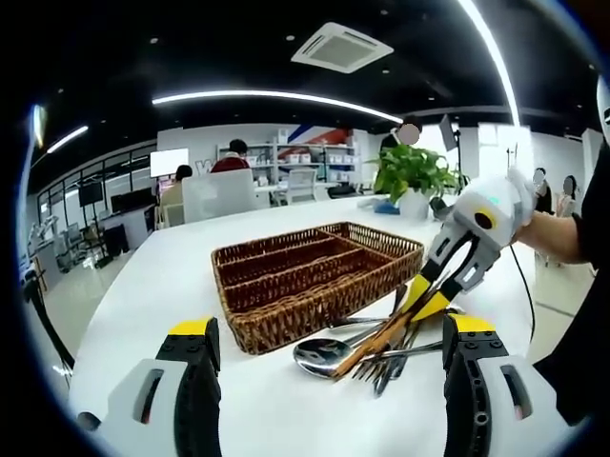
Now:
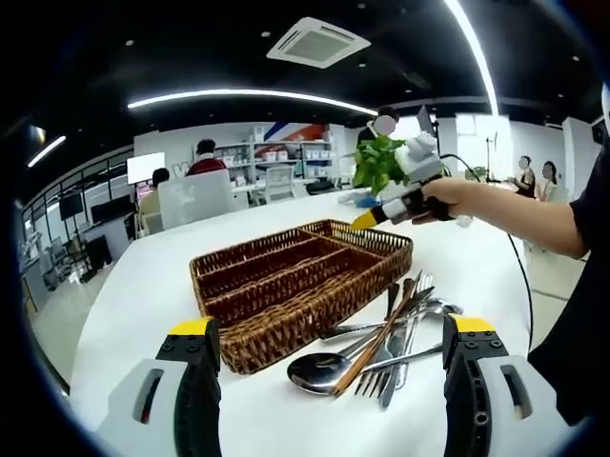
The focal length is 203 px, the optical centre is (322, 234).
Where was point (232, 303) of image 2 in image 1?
[249, 290]
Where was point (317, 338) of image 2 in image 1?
[325, 327]
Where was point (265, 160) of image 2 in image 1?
[288, 162]
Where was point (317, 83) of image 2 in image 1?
[342, 88]
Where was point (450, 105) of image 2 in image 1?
[472, 114]
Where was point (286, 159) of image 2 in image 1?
[309, 162]
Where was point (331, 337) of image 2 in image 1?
[337, 326]
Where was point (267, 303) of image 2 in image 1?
[282, 293]
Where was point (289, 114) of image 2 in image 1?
[313, 118]
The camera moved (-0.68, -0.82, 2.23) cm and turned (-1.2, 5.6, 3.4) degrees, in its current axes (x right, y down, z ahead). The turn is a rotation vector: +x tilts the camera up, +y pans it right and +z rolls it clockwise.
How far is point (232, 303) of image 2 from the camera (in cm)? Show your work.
Same point in image 1: (249, 290)
Lens distortion: too large to triangulate
Depth ≈ 22.4 cm
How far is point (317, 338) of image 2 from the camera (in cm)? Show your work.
Same point in image 1: (325, 327)
Lens distortion: too large to triangulate
Depth ≈ 21.2 cm
